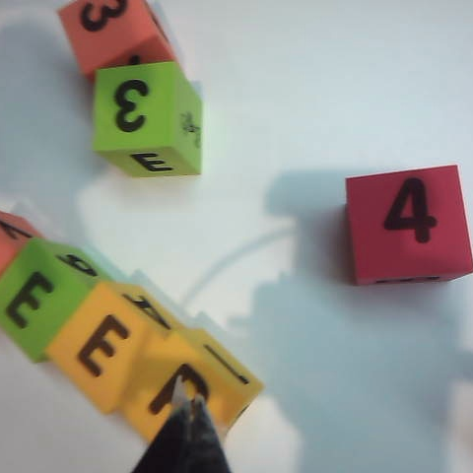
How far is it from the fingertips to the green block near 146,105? 19.6 centimetres
